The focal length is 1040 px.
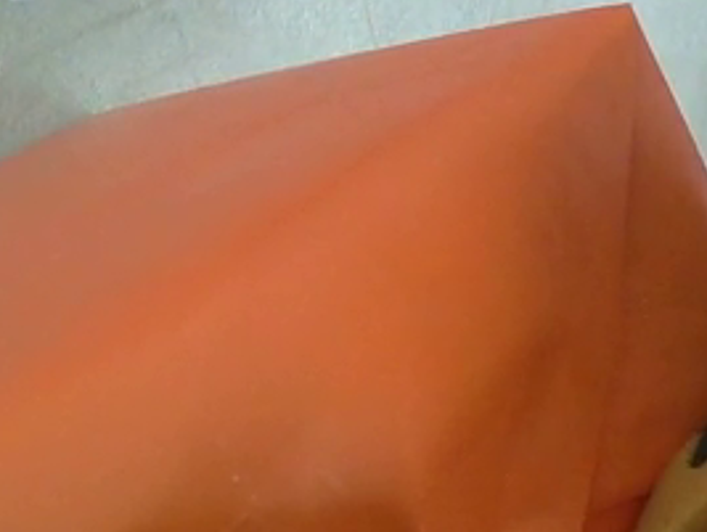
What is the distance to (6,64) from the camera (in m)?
0.230

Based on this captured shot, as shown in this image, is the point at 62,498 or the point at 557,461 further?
the point at 557,461

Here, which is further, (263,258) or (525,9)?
(525,9)

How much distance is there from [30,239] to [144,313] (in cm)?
4.9

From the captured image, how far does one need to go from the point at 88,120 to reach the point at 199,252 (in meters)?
0.145

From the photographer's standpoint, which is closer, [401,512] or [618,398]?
[401,512]

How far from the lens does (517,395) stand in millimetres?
105

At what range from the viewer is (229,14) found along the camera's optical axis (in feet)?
0.864

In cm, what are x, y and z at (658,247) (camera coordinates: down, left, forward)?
(-0.2, -3.6, 12.1)

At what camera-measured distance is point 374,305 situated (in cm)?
9.5

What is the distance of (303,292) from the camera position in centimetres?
9.2

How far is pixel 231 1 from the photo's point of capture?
26.4 cm

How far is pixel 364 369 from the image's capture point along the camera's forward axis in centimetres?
9.3

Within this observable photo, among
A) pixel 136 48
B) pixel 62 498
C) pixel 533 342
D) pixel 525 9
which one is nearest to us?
pixel 62 498

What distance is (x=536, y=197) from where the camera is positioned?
10.9 centimetres

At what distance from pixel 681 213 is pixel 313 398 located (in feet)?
0.189

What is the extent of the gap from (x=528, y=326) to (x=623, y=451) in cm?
2.2

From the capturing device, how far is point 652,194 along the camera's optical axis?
4.77 inches

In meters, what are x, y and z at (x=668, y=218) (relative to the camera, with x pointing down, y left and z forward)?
(-0.006, -0.038, 0.122)

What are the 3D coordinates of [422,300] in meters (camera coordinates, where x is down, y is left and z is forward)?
(0.003, -0.007, 0.098)

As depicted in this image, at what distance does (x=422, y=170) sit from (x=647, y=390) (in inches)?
1.60

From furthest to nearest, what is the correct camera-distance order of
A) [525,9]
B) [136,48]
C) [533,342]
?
[525,9]
[136,48]
[533,342]
